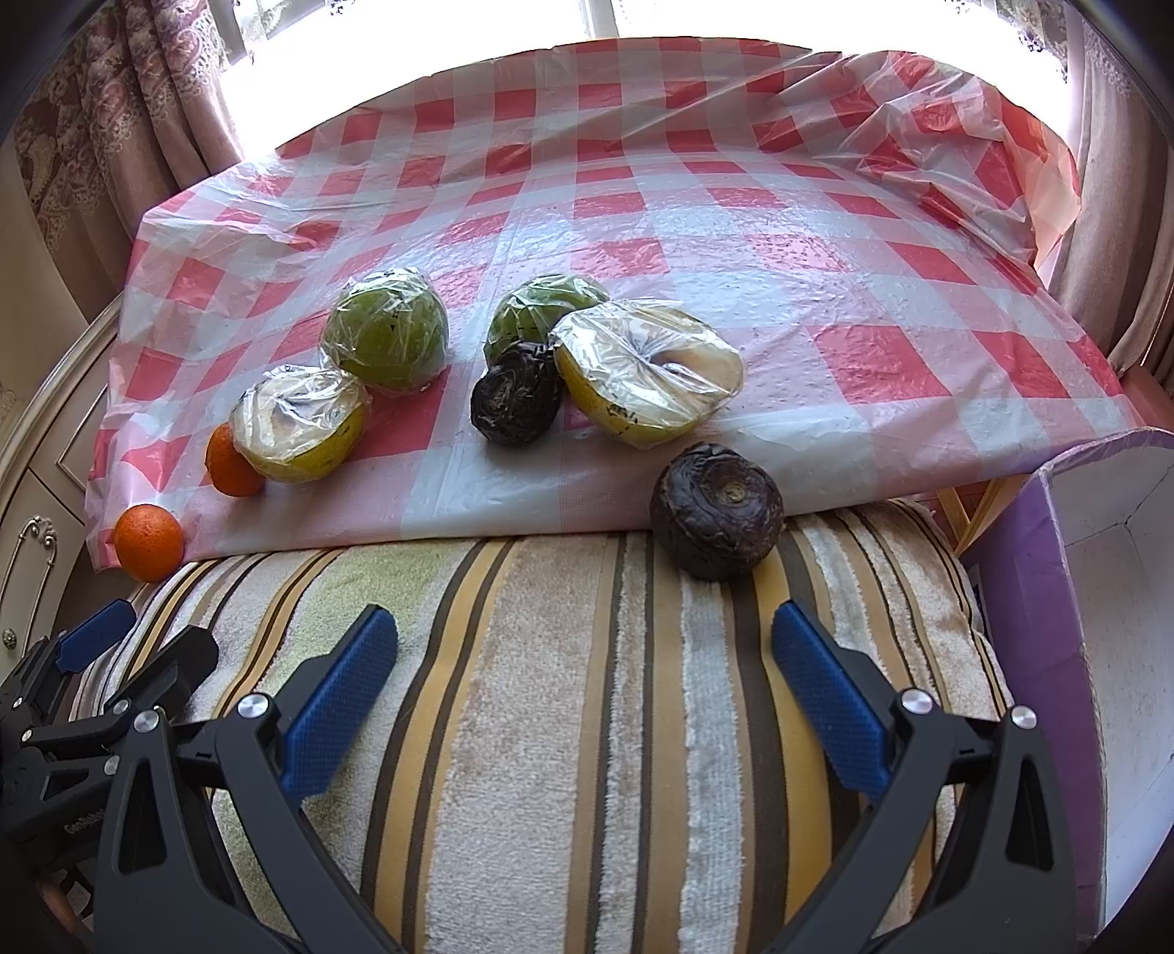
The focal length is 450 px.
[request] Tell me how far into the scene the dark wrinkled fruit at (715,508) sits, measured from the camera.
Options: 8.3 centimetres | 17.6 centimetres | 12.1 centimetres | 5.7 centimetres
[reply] 12.1 centimetres
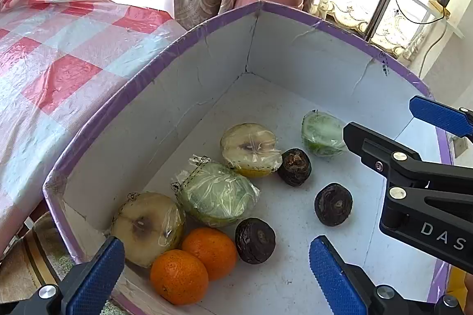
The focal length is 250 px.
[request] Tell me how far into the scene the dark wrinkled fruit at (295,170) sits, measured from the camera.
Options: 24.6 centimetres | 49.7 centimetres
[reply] 24.6 centimetres
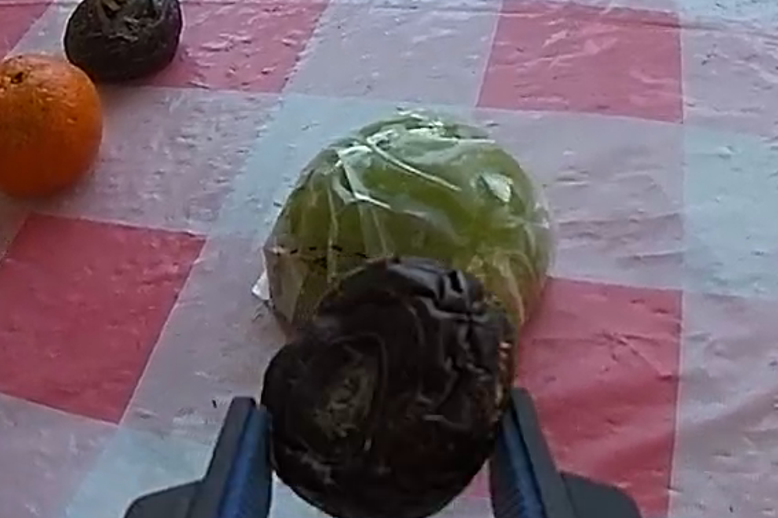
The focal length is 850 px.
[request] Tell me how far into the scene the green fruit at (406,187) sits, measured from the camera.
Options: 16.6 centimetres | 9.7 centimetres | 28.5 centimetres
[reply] 16.6 centimetres
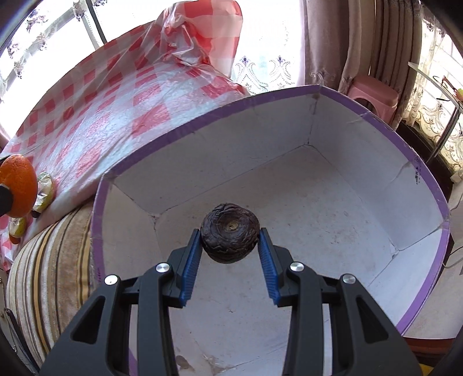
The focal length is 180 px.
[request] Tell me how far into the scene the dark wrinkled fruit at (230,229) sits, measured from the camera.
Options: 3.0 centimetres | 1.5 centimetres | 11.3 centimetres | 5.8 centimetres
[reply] 11.3 centimetres
